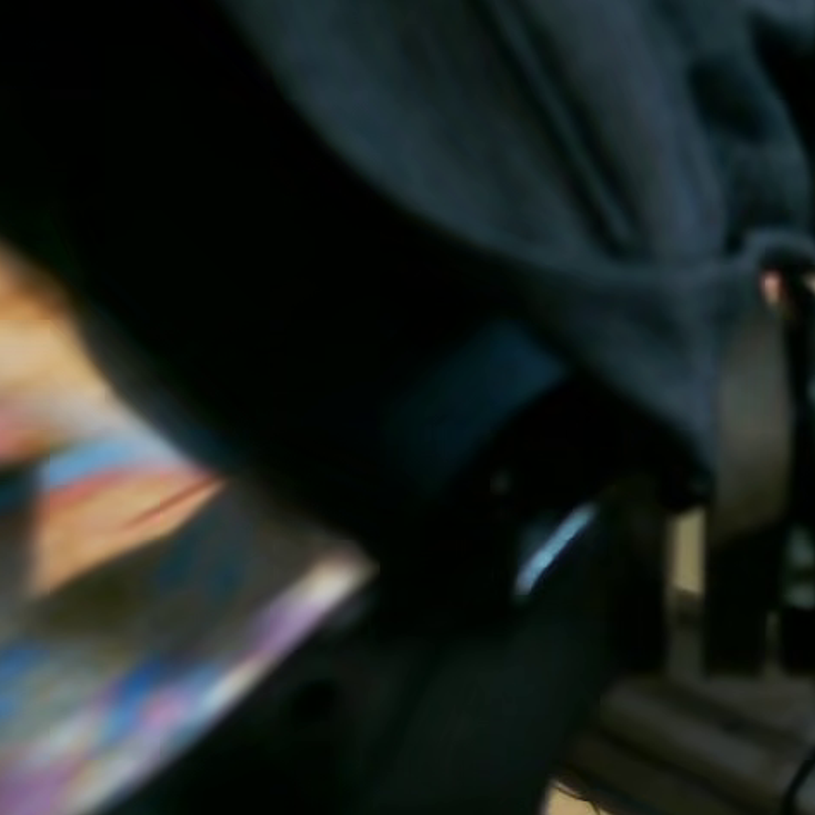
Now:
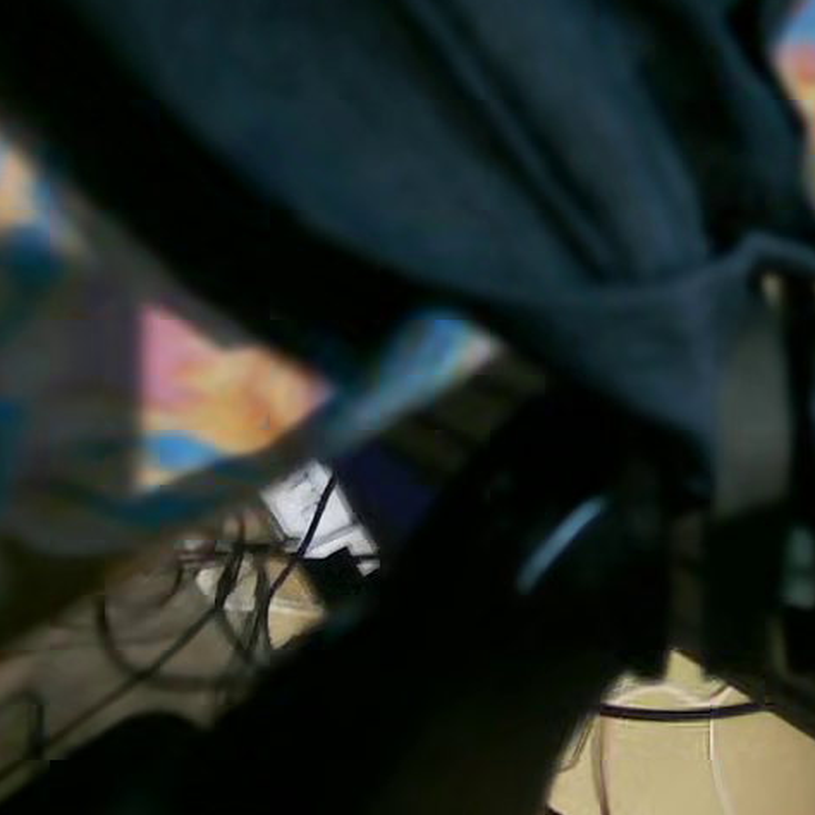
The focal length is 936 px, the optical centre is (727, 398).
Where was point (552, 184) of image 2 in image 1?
moved
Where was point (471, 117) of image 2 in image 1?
moved
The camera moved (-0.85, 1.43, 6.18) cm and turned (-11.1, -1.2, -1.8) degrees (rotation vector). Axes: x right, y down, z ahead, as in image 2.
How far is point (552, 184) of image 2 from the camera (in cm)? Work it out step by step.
Same point in image 1: it moved, so can't triangulate
Depth ≈ 10.4 cm
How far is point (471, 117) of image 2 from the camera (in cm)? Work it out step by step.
Same point in image 1: it moved, so can't triangulate
Depth ≈ 10.3 cm
